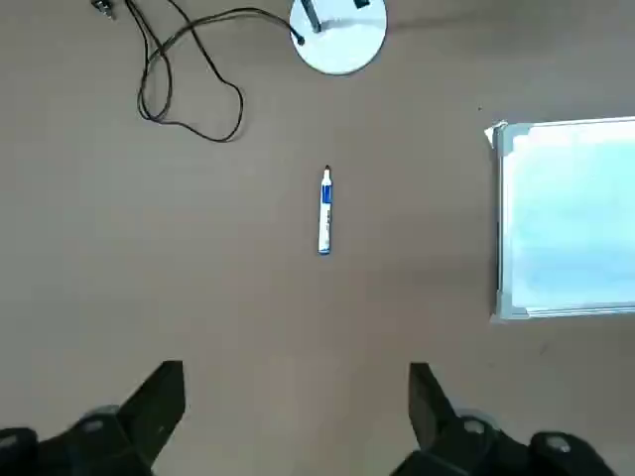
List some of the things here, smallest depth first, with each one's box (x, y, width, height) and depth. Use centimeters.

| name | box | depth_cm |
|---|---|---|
| white round stand base | [290, 0, 97, 74] | 54.9 |
| small whiteboard | [494, 118, 141, 201] | 56.7 |
| black cable | [124, 0, 181, 143] | 57.6 |
| blue and white marker | [318, 166, 14, 89] | 58.9 |

